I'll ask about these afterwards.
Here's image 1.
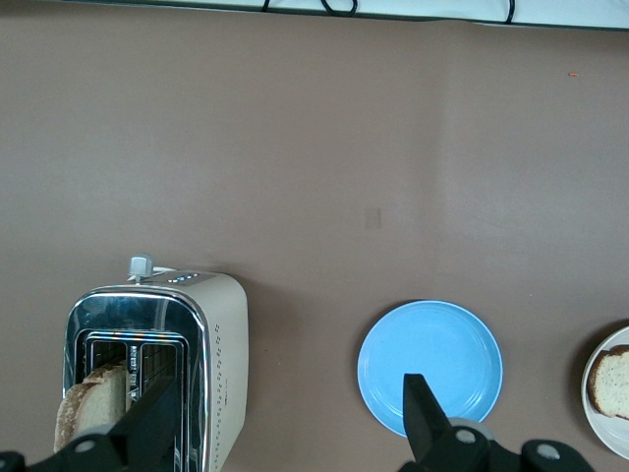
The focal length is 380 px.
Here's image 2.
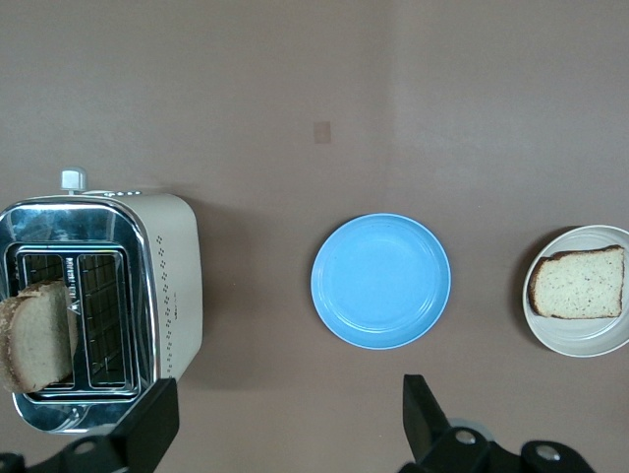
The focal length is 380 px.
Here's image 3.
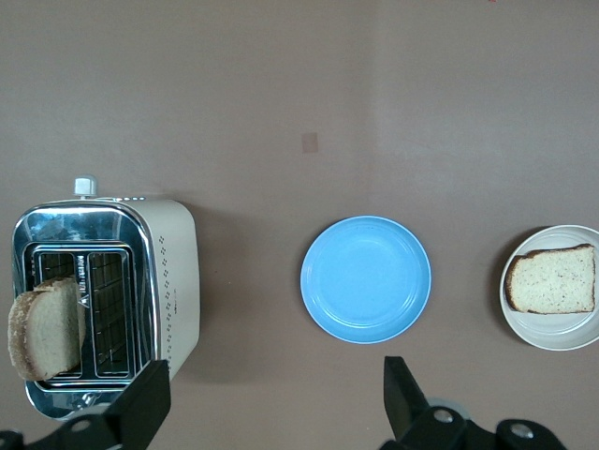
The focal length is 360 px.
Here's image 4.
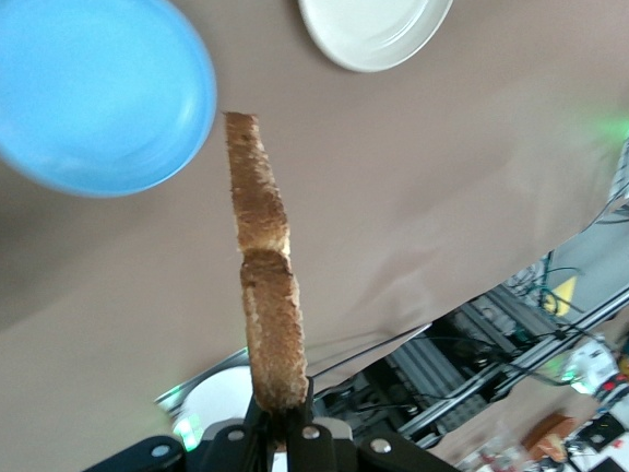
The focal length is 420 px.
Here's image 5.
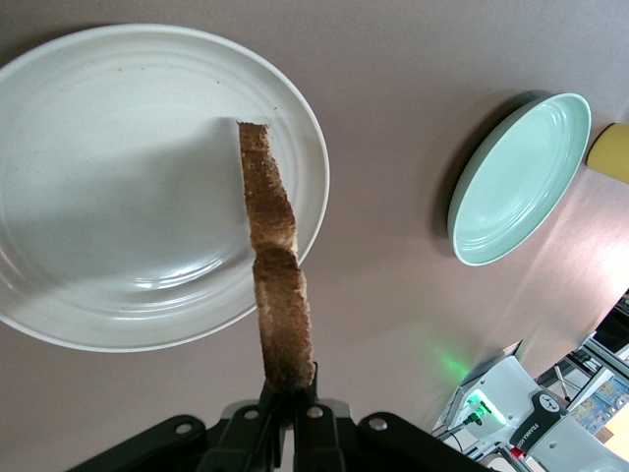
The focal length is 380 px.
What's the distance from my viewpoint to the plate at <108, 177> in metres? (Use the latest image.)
approx. 0.194 m
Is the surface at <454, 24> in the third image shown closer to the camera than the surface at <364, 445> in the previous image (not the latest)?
no
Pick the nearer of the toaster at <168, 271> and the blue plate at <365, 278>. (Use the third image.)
the toaster
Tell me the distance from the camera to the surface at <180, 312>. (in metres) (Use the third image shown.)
approx. 0.467 m
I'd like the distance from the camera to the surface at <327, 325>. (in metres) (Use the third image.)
approx. 0.561 m
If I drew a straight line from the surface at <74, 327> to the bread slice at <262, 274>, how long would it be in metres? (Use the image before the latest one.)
approx. 0.491 m
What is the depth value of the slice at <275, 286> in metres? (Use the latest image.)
approx. 0.126 m
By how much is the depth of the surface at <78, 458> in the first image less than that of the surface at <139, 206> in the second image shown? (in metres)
0.294 m
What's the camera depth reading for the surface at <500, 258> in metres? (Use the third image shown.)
approx. 0.570 m
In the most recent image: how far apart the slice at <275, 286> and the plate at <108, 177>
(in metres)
approx. 0.125 m
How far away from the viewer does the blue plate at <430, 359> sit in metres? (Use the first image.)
approx. 0.538 m
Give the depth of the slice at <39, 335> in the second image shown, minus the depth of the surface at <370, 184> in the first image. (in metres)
-0.181 m
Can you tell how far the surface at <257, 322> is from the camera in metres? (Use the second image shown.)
approx. 0.568 m
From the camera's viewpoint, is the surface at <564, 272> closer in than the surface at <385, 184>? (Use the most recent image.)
no
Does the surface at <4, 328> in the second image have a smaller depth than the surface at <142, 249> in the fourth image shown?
yes
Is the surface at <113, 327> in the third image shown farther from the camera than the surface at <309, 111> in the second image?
no
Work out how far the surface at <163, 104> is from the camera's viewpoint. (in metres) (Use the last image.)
approx. 0.195 m
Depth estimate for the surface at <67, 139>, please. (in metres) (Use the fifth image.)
approx. 0.178 m
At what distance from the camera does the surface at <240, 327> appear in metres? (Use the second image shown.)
approx. 0.568 m
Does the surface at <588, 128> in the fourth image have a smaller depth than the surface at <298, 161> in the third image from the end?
no
